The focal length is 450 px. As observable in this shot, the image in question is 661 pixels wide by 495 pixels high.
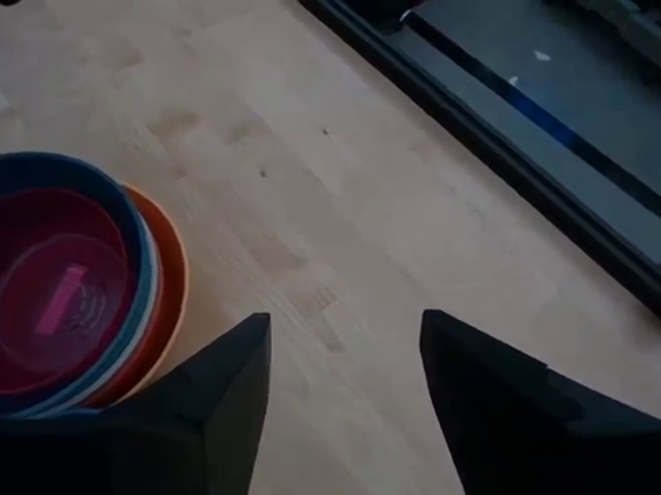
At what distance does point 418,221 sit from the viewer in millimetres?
377

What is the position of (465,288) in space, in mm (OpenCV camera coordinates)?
(104, 32, 354)

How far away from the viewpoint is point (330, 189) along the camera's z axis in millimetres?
384

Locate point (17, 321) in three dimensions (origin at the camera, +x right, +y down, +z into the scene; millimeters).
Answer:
(-197, 47, 269)

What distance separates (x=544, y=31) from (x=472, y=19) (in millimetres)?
278

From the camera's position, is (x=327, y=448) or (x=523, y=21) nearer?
(x=327, y=448)

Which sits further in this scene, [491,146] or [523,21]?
[523,21]

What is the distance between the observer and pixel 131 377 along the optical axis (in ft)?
0.80

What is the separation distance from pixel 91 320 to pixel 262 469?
0.475 ft

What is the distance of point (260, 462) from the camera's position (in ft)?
0.95

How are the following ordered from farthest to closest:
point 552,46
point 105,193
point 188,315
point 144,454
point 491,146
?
point 552,46, point 491,146, point 188,315, point 105,193, point 144,454

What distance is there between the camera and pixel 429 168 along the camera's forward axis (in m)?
0.40

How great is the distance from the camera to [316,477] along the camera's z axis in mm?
289

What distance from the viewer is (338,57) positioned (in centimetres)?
45.3

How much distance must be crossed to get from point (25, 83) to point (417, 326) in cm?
42.0

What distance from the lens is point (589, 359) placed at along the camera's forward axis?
0.34 meters

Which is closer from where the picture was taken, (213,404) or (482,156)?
(213,404)

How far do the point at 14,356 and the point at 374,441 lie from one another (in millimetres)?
233

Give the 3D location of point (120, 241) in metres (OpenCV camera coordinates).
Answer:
(-0.125, -0.003, 0.261)

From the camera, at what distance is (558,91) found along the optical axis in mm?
1658

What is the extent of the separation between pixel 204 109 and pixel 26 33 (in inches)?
8.39

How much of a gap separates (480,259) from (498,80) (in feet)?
4.97

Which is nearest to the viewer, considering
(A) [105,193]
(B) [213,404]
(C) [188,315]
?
(B) [213,404]
